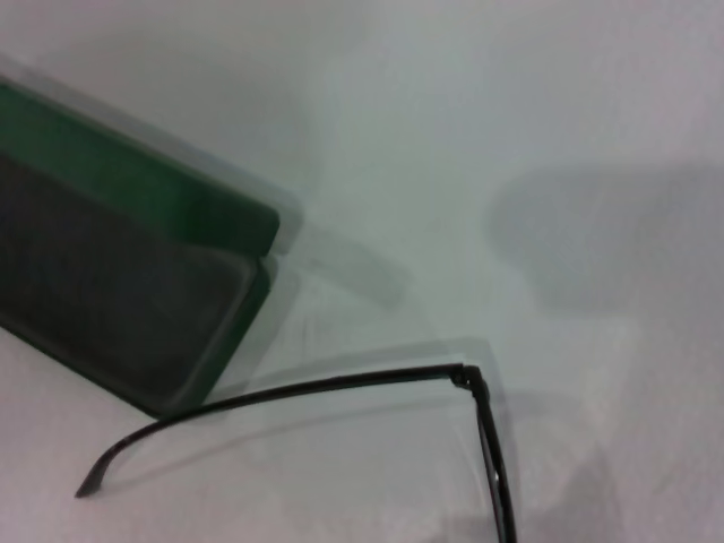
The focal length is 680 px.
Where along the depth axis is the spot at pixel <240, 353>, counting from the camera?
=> About 26.3 cm from the camera.
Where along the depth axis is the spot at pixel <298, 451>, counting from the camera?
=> About 25.1 cm from the camera.
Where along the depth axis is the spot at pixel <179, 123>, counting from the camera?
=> About 29.5 cm from the camera.
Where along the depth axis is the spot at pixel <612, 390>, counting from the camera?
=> About 24.6 cm from the camera.
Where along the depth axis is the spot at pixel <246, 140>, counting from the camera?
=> About 29.0 cm from the camera.
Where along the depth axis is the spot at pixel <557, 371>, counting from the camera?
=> About 25.0 cm from the camera.
